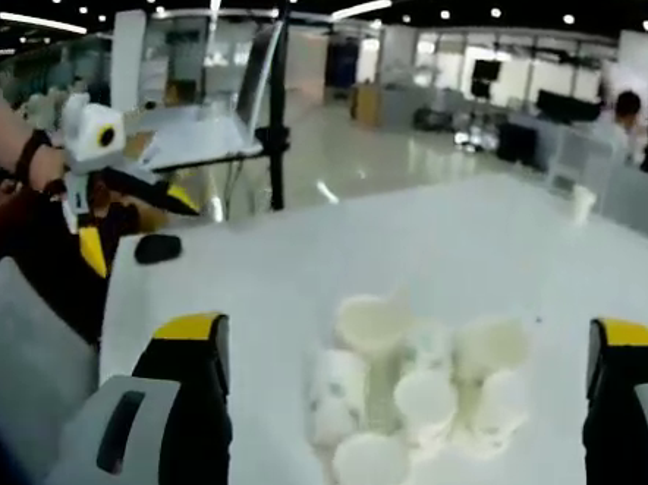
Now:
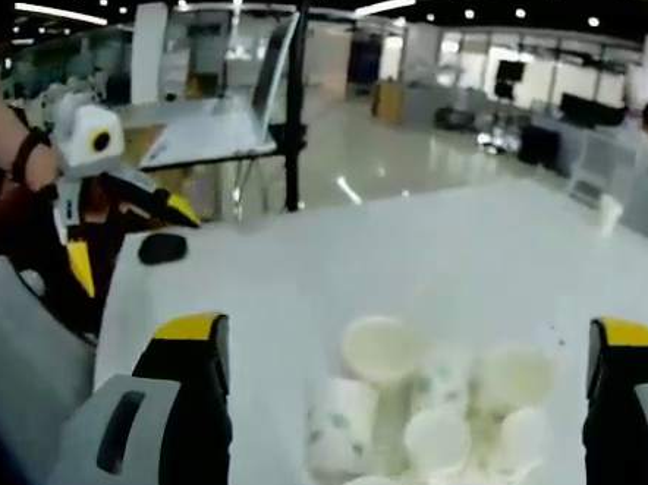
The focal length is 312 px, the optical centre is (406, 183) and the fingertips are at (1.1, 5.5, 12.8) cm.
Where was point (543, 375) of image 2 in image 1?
[519, 343]
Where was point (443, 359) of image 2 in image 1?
[426, 332]
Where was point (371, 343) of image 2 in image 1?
[360, 318]
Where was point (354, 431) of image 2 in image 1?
[349, 398]
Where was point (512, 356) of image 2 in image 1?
[490, 328]
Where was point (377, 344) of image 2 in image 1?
[366, 318]
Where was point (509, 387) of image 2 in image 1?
[487, 353]
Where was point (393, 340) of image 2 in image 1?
[380, 315]
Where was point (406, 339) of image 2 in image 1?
[392, 315]
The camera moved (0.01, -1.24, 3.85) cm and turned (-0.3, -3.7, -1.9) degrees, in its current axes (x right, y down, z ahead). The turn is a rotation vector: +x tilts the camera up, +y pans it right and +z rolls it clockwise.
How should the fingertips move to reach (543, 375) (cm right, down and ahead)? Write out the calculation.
In image 1: (519, 343)
Lens distortion: too large to triangulate
Depth ≈ 22.7 cm
Right of the camera ≈ 12.6 cm
Down from the camera ≈ 17.8 cm
From the fingertips = (right, down, depth) − fingertips = (12.6, 17.8, 22.7) − (1.1, 5.5, 12.8) = (11.5, 12.3, 9.9) cm
Would closing now pinch that exact spot? no
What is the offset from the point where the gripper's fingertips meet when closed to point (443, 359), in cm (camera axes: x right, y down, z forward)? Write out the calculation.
In image 1: (426, 332)
Lens distortion: too large to triangulate
Depth ≈ 26.9 cm
Right of the camera ≈ 3.6 cm
Down from the camera ≈ 17.3 cm
From the fingertips = (right, down, depth) − fingertips = (3.6, 17.3, 26.9) − (1.1, 5.5, 12.8) = (2.5, 11.8, 14.1) cm
Would closing now pinch that exact spot? no
